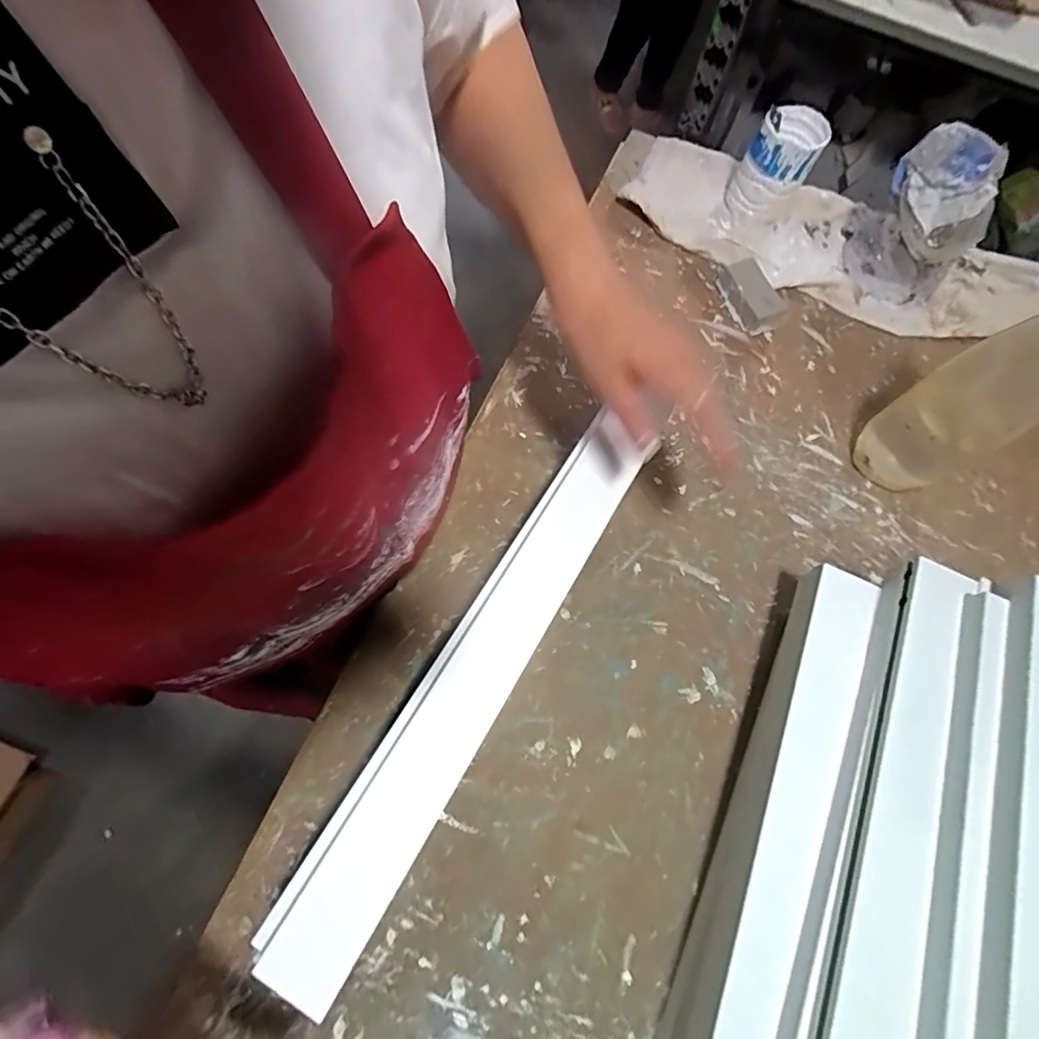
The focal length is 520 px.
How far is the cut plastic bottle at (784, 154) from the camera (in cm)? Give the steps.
Opposite edges: (810, 107), (748, 218)
Actual size ≈ 13.0 cm
Size in the image = √((810 − 748)² + (218 − 107)²) = 127 px
Distance from the camera = focal length × actual size ÷ size in the image = 520 × 13.0 ÷ 127 = 53.2 cm
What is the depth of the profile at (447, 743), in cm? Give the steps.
Opposite edges: (614, 413), (276, 995)
Actual size ≈ 39.8 cm
Size in the image = √((614 − 276)² + (995 − 413)²) = 673 px
Distance from the camera = focal length × actual size ÷ size in the image = 520 × 39.8 ÷ 673 = 30.8 cm
